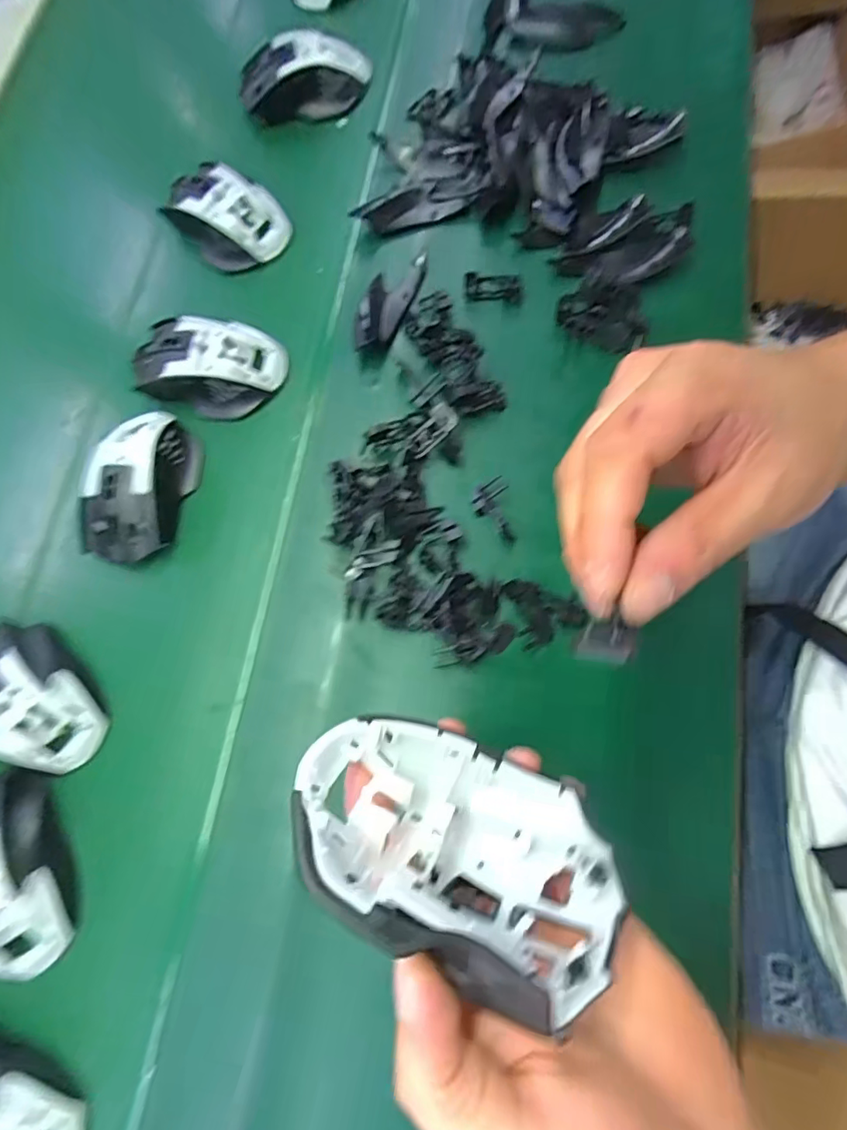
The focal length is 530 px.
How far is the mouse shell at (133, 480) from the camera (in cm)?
38.2
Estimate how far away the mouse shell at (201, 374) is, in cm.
40.0
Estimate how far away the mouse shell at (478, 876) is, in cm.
18.7
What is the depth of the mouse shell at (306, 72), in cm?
47.0
